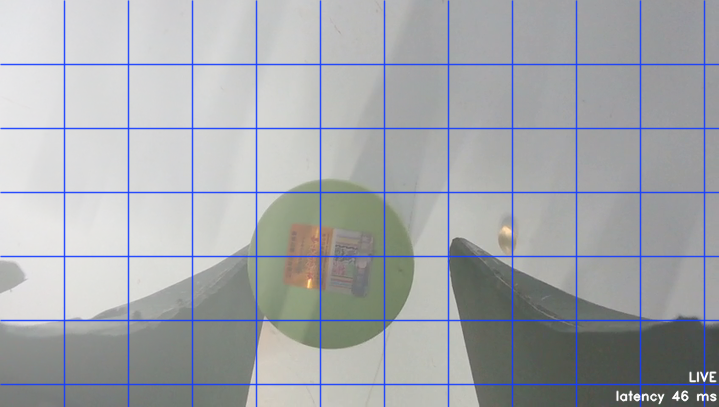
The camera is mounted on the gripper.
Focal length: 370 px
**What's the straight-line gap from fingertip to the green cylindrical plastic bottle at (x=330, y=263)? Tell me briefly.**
My estimate: 50 millimeters.

